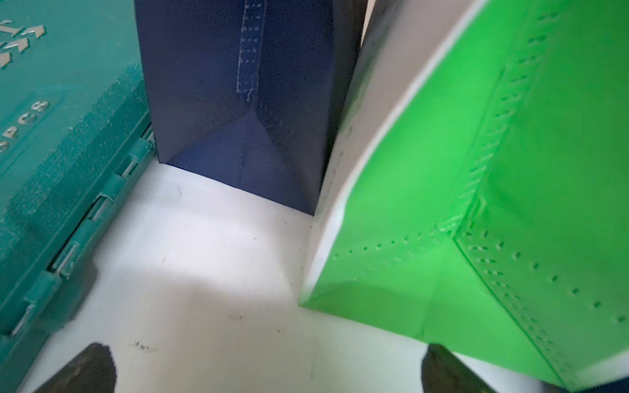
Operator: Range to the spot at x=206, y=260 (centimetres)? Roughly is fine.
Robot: Approximately 16 centimetres
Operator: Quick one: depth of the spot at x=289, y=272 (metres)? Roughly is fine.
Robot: Approximately 0.16 metres
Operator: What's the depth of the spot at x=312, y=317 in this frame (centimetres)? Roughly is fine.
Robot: Approximately 15 centimetres
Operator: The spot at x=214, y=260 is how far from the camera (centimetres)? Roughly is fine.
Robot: Approximately 16 centimetres
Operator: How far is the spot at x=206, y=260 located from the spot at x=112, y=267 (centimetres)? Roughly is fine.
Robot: Approximately 5 centimetres
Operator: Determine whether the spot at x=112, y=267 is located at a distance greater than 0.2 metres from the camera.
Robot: Nope
